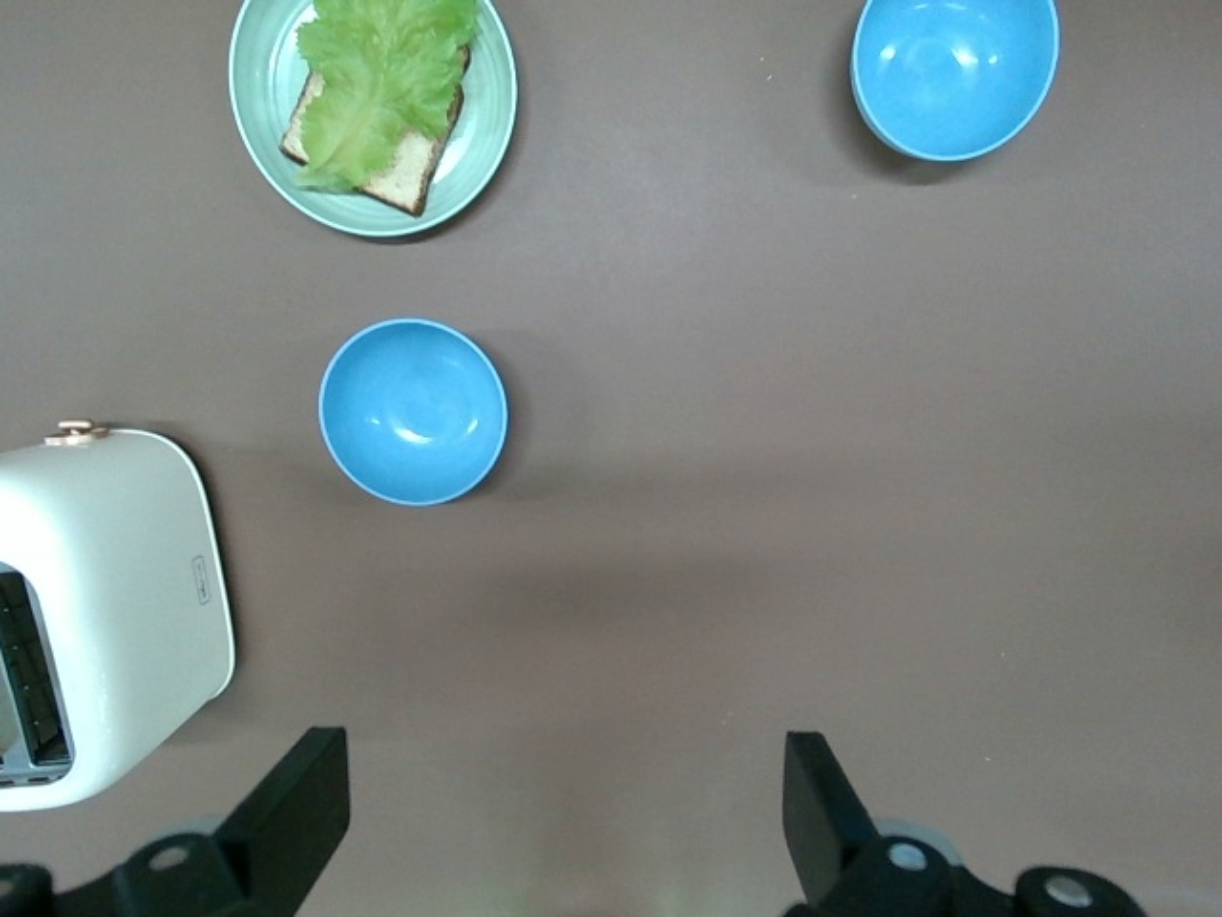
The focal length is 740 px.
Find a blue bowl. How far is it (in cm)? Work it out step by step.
Position in the image: (413, 411)
Edges: (319, 412), (506, 412)
Span in pixels = 506 - 319 = 187 px
Real span: about 13.4 cm
Distance from the camera = focal length * real span / span in pixels = 740 * 13.4 / 187 = 53.0 cm
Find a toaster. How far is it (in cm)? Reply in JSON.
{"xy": [117, 629], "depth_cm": 46.6}
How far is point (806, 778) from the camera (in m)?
0.13
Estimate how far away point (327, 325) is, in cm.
56.7
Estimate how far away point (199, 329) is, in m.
0.57
